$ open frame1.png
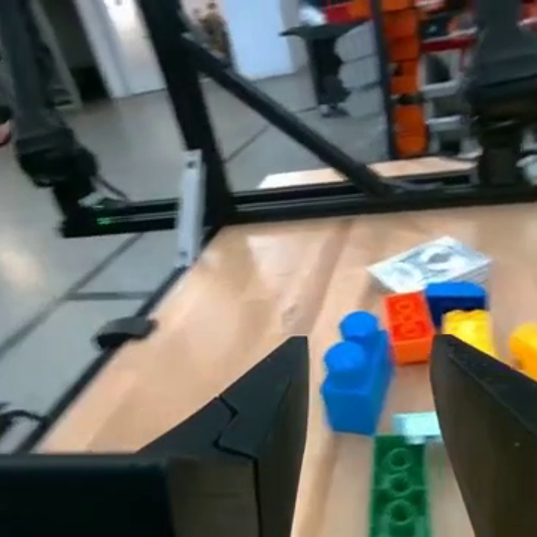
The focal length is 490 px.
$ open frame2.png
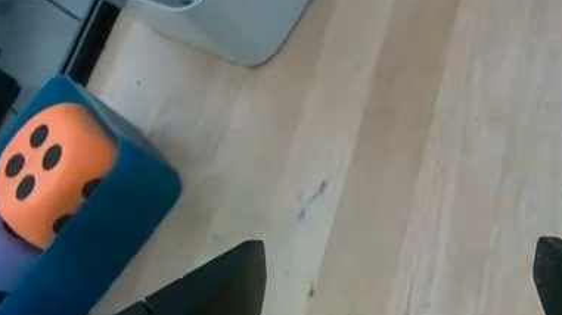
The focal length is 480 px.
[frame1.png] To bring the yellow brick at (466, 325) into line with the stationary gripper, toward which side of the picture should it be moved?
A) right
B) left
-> B
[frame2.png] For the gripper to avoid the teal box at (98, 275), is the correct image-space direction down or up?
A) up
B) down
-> A
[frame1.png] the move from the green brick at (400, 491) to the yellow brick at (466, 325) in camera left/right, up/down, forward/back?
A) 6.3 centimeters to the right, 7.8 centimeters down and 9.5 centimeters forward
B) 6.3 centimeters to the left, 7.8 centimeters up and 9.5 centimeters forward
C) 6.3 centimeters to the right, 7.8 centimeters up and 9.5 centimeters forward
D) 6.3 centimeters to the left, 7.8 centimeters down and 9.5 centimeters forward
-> C
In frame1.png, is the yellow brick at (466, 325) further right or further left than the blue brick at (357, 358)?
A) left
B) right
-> B
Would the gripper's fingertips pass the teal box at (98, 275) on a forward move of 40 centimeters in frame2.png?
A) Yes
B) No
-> A
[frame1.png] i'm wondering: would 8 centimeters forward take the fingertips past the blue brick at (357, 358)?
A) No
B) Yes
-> A
